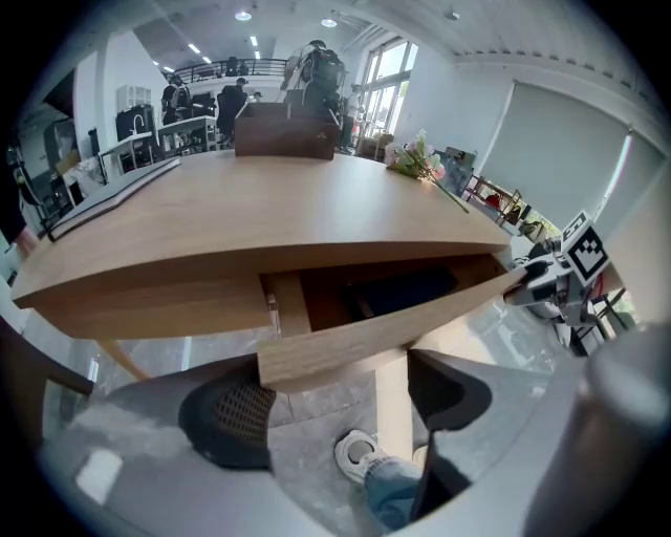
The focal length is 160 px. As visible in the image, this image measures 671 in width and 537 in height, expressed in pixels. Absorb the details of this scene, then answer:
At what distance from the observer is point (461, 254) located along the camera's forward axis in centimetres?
11.7

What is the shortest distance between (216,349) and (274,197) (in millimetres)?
505

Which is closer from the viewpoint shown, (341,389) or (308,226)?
(308,226)

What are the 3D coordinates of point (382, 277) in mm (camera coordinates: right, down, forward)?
(57, 7, 204)

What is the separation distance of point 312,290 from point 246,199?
0.11 metres

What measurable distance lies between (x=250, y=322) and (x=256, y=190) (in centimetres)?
12.6

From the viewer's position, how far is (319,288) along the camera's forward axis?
0.18 metres

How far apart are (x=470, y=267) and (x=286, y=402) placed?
0.51 metres

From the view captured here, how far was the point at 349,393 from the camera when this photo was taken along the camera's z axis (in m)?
0.37

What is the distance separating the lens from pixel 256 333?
441mm

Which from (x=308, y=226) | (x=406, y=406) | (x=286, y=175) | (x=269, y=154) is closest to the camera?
(x=308, y=226)

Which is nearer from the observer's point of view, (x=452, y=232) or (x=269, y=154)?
(x=452, y=232)

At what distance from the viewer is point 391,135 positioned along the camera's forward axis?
2.71 m

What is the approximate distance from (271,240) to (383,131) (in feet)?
14.18

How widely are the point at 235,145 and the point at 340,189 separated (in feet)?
0.83

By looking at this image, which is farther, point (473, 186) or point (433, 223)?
point (473, 186)

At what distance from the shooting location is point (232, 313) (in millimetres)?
126

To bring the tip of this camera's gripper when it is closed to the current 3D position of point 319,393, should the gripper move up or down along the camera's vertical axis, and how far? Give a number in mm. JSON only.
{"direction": "down", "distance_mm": 271}

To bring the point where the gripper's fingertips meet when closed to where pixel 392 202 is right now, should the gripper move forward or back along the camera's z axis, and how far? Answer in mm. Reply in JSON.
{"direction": "forward", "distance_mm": 25}

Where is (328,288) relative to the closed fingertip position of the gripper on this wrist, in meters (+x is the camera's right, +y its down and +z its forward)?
(-0.020, -0.034, 0.069)

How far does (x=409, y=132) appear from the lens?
7.815 feet

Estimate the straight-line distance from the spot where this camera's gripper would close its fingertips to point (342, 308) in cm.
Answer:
6.1

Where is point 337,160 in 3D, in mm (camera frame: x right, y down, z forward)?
(-4, -229, 286)

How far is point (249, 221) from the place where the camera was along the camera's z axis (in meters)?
0.07

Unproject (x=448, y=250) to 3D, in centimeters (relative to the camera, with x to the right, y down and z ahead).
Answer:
(8.3, -1.7, 10.6)

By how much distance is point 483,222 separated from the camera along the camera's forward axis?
0.674 ft

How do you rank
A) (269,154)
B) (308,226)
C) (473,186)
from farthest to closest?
(473,186) → (269,154) → (308,226)
